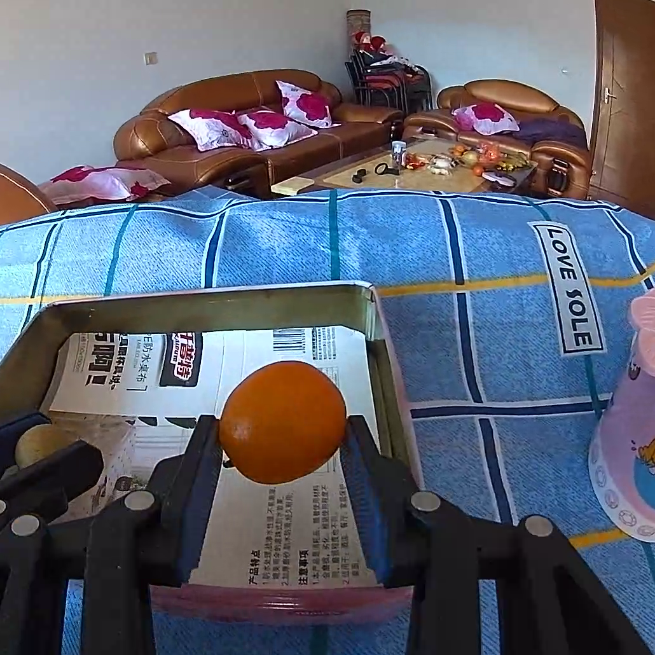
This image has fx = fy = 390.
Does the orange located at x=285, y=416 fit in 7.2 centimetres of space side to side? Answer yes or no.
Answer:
yes
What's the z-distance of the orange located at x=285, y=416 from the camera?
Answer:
10.5 centimetres
